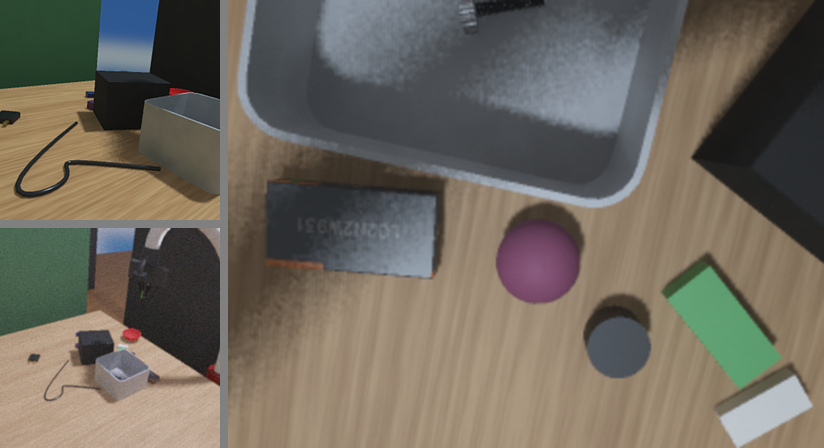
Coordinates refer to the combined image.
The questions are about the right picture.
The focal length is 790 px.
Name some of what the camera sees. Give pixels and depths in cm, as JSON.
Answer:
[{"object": "cap", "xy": [617, 342], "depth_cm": 37.3}, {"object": "block", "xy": [722, 324], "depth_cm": 38.0}, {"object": "bolt", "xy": [493, 6], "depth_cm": 36.5}, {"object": "ball", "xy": [537, 261], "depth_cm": 35.3}]

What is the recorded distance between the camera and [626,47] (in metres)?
0.380

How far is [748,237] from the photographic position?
15.48 inches

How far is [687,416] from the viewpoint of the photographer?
15.88 inches

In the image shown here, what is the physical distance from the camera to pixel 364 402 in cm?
40.1

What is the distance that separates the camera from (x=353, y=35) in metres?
0.378
